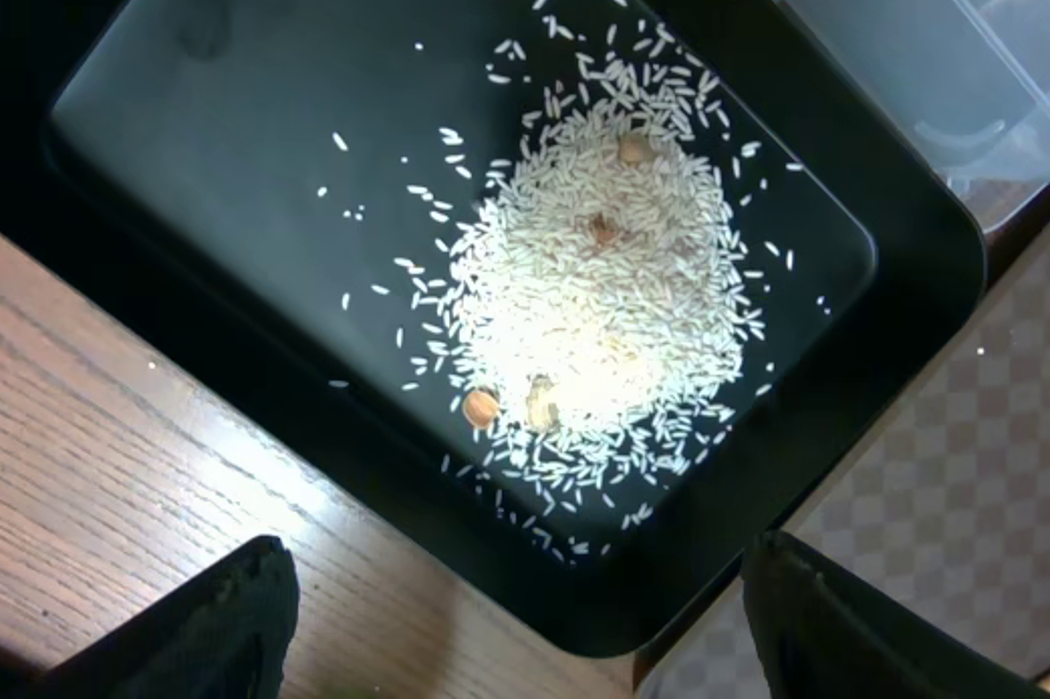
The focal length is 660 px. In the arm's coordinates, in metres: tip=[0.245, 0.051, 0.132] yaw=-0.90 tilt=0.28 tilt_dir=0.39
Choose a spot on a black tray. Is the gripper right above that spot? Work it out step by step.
Black tray: at (140, 156)
Where the gripper would land: (480, 357)
Gap right in the image ≈ -0.112 m
Gap up in the image ≈ 0.067 m
Image right, in the arm's axes = (cos(yaw), sin(yaw)) = (cos(-0.90), sin(-0.90)) = (0.622, -0.783)
Image up, in the arm's axes = (-sin(yaw), cos(yaw)) = (0.783, 0.622)
Move = gap right * image right + gap up * image up = -0.112 * (0.622, -0.783) + 0.067 * (0.783, 0.622) = (-0.017, 0.129) m
Goal = tip + move = (0.245, 0.051) + (-0.017, 0.129) = (0.228, 0.180) m
Distance to move = sqrt((-0.017)^2 + 0.129^2) = 0.130 m
Lined up (within 0.02 m)? 0.130 >= 0.02, so no
